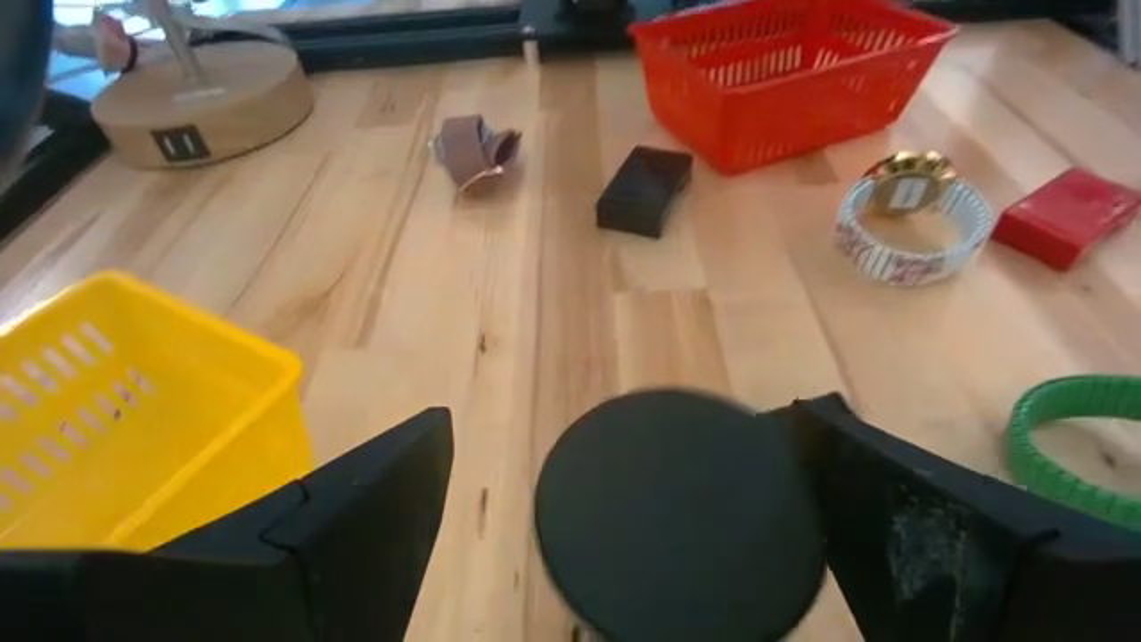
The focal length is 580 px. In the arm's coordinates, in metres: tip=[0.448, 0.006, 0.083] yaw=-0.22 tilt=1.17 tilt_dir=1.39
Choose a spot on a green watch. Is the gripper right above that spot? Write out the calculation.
Green watch: pixel (1091, 395)
Spot straight below the gripper: (627, 427)
Offset right in the image ≈ 0.162 m
Offset up in the image ≈ 0.063 m
Image right, in the arm's axes = (cos(yaw), sin(yaw)) = (cos(-0.22), sin(-0.22)) = (0.976, -0.218)
Image up, in the arm's axes = (-sin(yaw), cos(yaw)) = (0.218, 0.976)
Move = offset right × image right + offset up × image up = 0.162 × (0.976, -0.218) + 0.063 × (0.218, 0.976) = (0.172, 0.026) m
Target = tip + move = (0.448, 0.006) + (0.172, 0.026) = (0.620, 0.032) m
Distance to move = √(0.172² + 0.026²) = 0.174 m
Lined up (within 0.02 m)? 0.174 ≥ 0.02, so no
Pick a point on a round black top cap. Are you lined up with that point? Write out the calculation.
Round black top cap: pixel (683, 541)
Spot straight below the gripper: (627, 427)
Offset right in the image ≈ 0.007 m
Offset up in the image ≈ -0.026 m
Image right, in the arm's axes = (cos(yaw), sin(yaw)) = (cos(-0.22), sin(-0.22)) = (0.976, -0.218)
Image up, in the arm's axes = (-sin(yaw), cos(yaw)) = (0.218, 0.976)
Move = offset right × image right + offset up × image up = 0.007 × (0.976, -0.218) + (-0.026) × (0.218, 0.976) = (0.001, -0.027) m
Target = tip + move = (0.448, 0.006) + (0.001, -0.027) = (0.449, -0.021) m
Distance to move = √(0.001² + (-0.027)²) = 0.027 m
Lined up (within 0.02 m)? 0.027 ≥ 0.02, so no
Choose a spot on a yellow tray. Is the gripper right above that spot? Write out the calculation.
Yellow tray: pixel (152, 425)
Spot straight below the gripper: (627, 427)
Offset right in the image ≈ -0.189 m
Offset up in the image ≈ 0.074 m
Image right, in the arm's axes = (cos(yaw), sin(yaw)) = (cos(-0.22), sin(-0.22)) = (0.976, -0.218)
Image up, in the arm's axes = (-sin(yaw), cos(yaw)) = (0.218, 0.976)
Move = offset right × image right + offset up × image up = -0.189 × (0.976, -0.218) + 0.074 × (0.218, 0.976) = (-0.168, 0.113) m
Target = tip + move = (0.448, 0.006) + (-0.168, 0.113) = (0.280, 0.119) m
Distance to move = √((-0.168)² + 0.113²) = 0.202 m
Lined up (within 0.02 m)? 0.202 ≥ 0.02, so no
